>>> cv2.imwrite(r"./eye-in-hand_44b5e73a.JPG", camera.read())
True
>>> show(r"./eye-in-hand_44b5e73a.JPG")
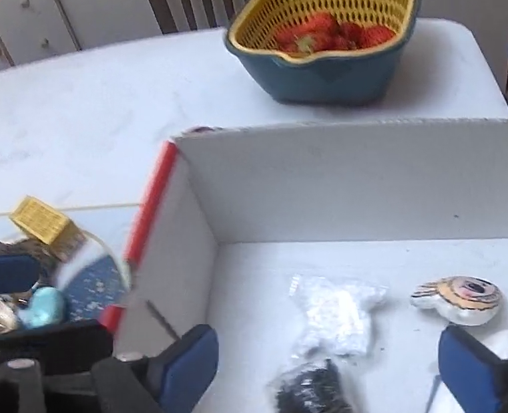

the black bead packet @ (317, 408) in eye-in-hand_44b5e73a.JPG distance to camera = 0.26 m
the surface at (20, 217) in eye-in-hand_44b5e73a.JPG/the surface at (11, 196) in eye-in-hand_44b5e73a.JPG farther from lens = the surface at (11, 196) in eye-in-hand_44b5e73a.JPG
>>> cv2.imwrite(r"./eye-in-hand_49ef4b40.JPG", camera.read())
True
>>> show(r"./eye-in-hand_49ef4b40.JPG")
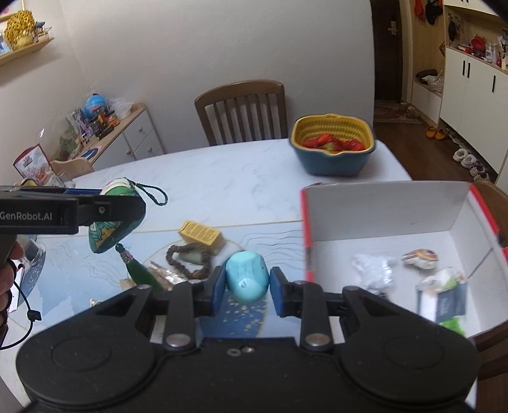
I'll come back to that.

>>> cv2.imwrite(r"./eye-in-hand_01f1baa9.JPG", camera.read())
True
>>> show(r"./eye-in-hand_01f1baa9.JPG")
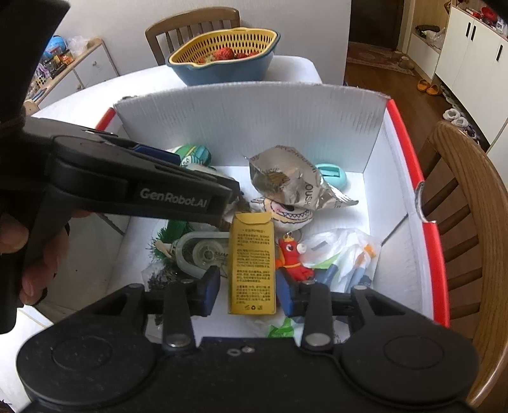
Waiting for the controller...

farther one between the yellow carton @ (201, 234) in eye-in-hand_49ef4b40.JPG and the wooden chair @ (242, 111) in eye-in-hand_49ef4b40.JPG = the wooden chair
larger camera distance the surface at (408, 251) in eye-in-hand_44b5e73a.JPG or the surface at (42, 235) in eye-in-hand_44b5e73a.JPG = the surface at (42, 235) in eye-in-hand_44b5e73a.JPG
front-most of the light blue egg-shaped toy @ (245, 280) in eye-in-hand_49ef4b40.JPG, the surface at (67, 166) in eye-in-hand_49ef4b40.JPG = the light blue egg-shaped toy @ (245, 280) in eye-in-hand_49ef4b40.JPG
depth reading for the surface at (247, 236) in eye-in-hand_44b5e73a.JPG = 0.38 m
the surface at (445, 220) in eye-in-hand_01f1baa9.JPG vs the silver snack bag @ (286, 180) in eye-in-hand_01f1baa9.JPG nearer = the silver snack bag @ (286, 180) in eye-in-hand_01f1baa9.JPG
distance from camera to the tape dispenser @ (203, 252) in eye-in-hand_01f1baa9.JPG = 0.19 m
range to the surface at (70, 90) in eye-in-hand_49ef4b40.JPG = 0.89 m
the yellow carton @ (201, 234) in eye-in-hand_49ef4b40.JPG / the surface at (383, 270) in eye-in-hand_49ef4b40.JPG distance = 0.28 m
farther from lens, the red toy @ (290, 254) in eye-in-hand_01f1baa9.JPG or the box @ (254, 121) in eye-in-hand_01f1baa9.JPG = the box
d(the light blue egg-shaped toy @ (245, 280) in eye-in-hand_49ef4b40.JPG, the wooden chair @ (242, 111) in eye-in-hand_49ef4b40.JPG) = 1.20 m
